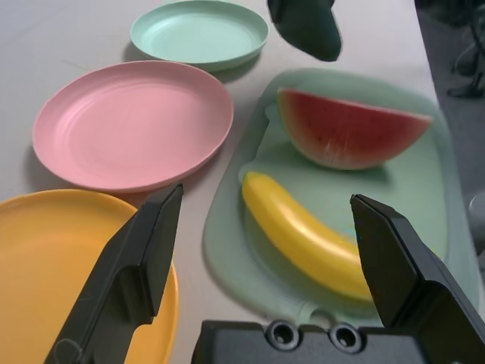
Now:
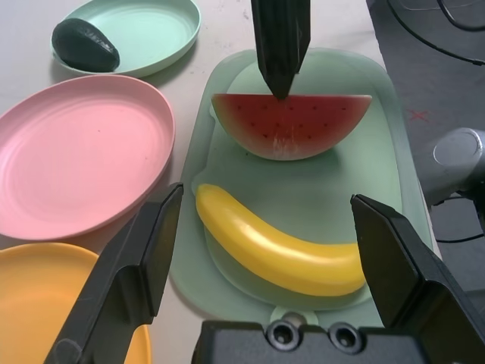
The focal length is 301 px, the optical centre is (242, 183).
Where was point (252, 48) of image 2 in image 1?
[310, 67]
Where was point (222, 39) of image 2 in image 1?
[284, 55]
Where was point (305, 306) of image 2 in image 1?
[337, 307]
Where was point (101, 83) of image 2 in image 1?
[169, 68]
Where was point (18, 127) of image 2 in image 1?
[87, 91]
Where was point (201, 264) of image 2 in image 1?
[235, 245]
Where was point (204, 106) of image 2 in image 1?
[261, 107]
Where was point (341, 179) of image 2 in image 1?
[386, 196]
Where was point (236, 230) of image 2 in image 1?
[281, 216]
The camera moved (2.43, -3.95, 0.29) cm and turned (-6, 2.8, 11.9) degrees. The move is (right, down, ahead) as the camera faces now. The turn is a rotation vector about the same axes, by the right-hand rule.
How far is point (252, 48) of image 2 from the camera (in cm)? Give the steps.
Same point in image 1: (310, 67)
Lens distortion: small
Without the rotation = (310, 67) rotated by (6, -2.8, -11.9) degrees = (268, 20)
Disparity in y = 20 - 48 = -28 px
Pixels from centre = 20 - 183 = -163 px
Depth = (focal length · move down - pixels from centre · move ahead) / disparity = (301 · (-3.95) - (-163) · 0.29) / (-28) = (-1188.95 - (-47.27)) / (-28) = -1141.68 / (-28) = 40.8 cm
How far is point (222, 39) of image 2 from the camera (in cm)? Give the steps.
Same point in image 1: (284, 55)
Lens distortion: small
Without the rotation = (284, 55) rotated by (6, -2.8, -11.9) degrees = (239, 12)
Disparity in y = 12 - 39 = -27 px
Pixels from centre = 12 - 183 = -171 px
Depth = (focal length · move down - pixels from centre · move ahead) / disparity = (301 · (-3.95) - (-171) · 0.29) / (-27) = (-1188.95 - (-49.59)) / (-27) = -1139.36 / (-27) = 42.2 cm
